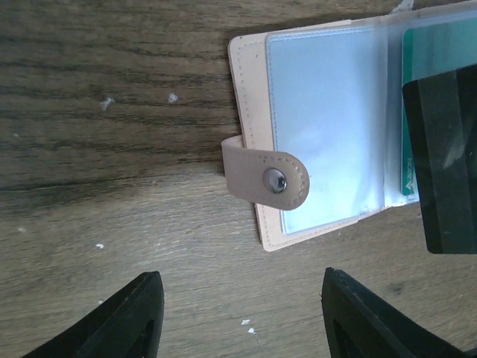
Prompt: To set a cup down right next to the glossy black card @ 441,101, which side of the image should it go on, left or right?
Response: right

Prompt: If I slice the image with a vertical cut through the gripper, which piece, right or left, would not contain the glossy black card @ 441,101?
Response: left

